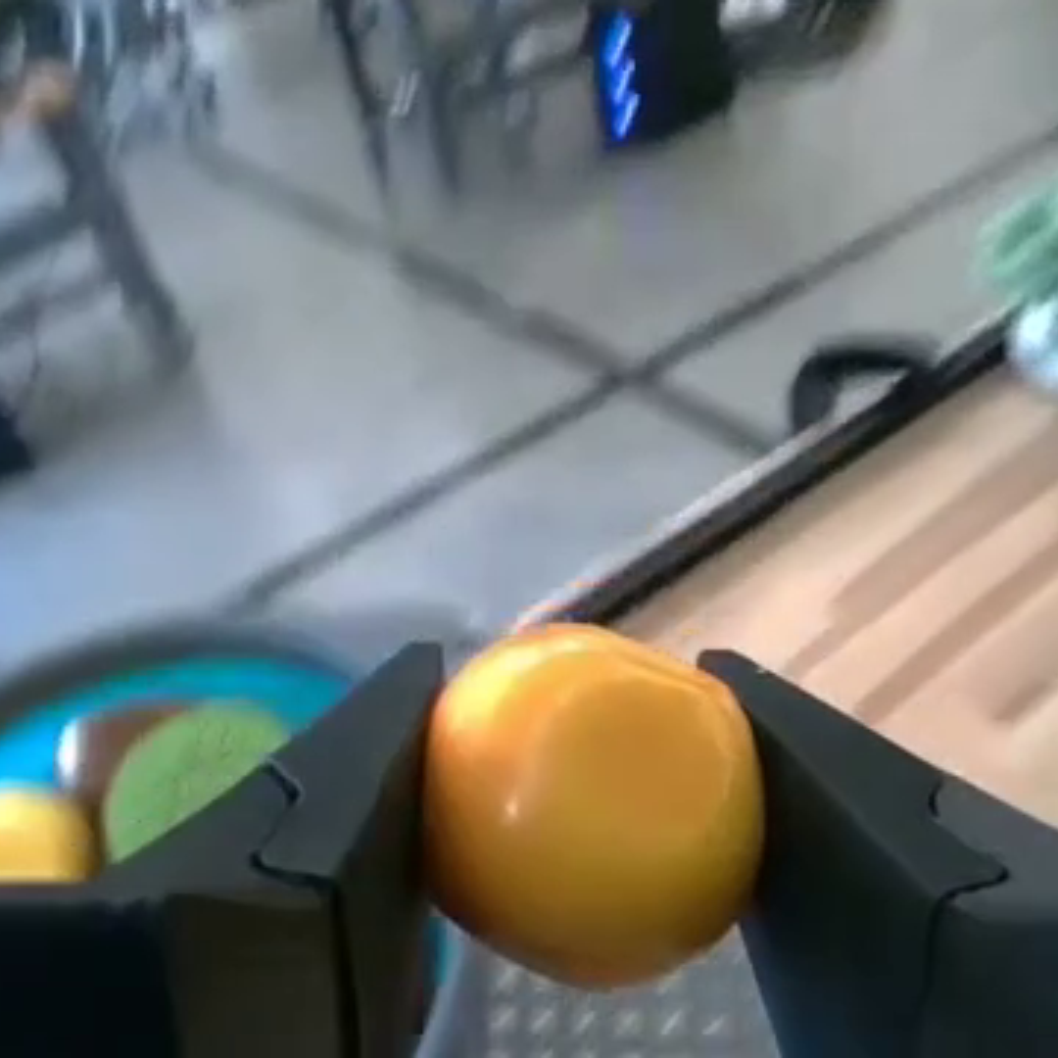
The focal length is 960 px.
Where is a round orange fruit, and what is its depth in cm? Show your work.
Pixel: (592, 809)
Opposite edges: (595, 627), (595, 988)
Apparent size = 988 − 627 = 361 px
Real size ≈ 3.0 cm
Distance from the camera = focal length × real size / apparent size = 960 × 3.0 / 361 = 8.0 cm
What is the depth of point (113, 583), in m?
2.173
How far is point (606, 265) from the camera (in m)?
2.979
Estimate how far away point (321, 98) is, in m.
4.628
